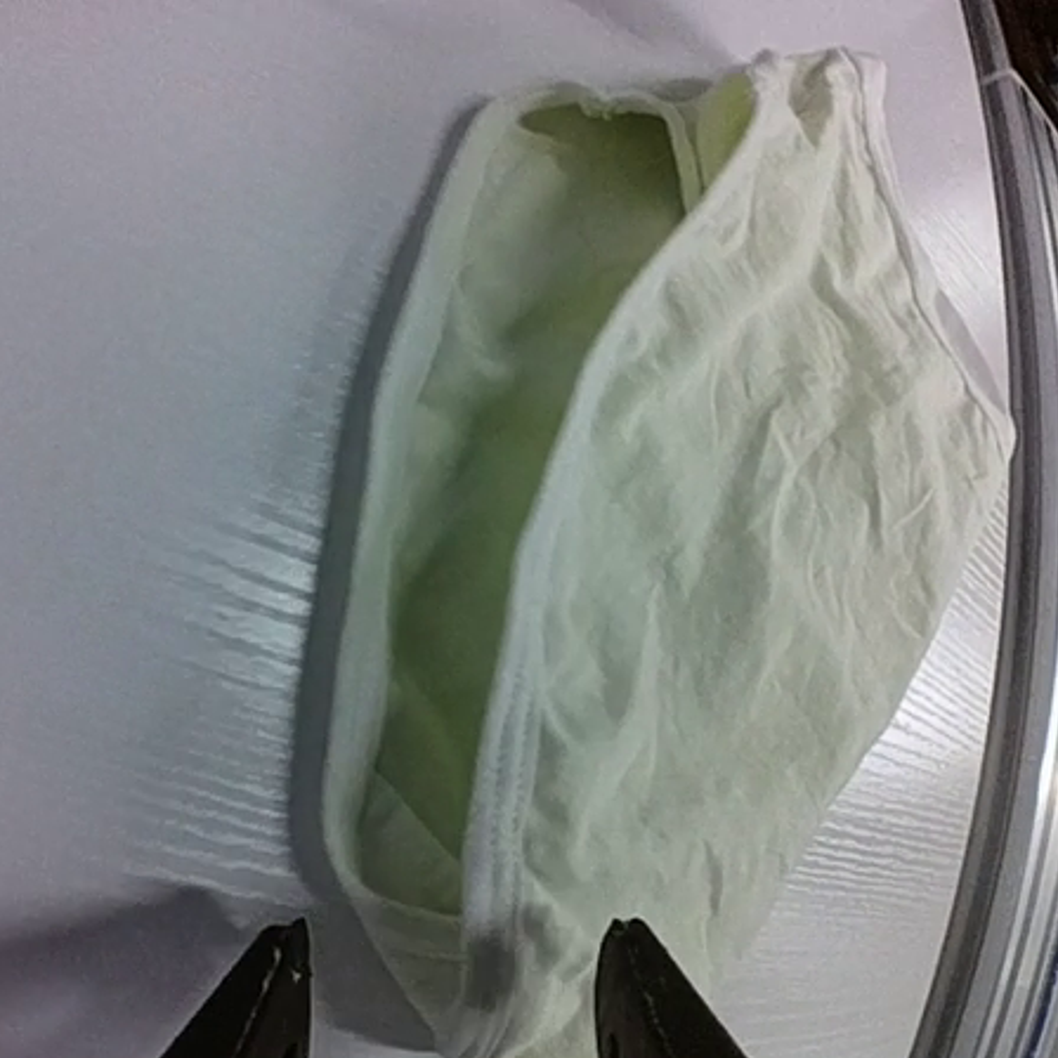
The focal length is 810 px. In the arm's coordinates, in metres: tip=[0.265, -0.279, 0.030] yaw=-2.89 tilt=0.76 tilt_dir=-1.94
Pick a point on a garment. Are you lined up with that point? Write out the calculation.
Garment: at (695, 440)
Spot straight below the gripper: (387, 925)
Offset right in the picture ≈ 0.061 m
Offset up in the picture ≈ 0.081 m
Picture right, in the arm's axes = (cos(yaw), sin(yaw)) = (cos(-2.89), sin(-2.89)) = (-0.969, -0.249)
Picture up, in the arm's axes = (-sin(yaw), cos(yaw)) = (0.249, -0.969)
Move = offset right × picture right + offset up × picture up = 0.061 × (-0.969, -0.249) + 0.081 × (0.249, -0.969) = (-0.039, -0.094) m
New position = tip + move = (0.265, -0.279) + (-0.039, -0.094) = (0.226, -0.373) m
Distance to move = √((-0.039)² + (-0.094)²) = 0.102 m
Lined up (within 0.02 m)? 0.102 ≥ 0.02, so no
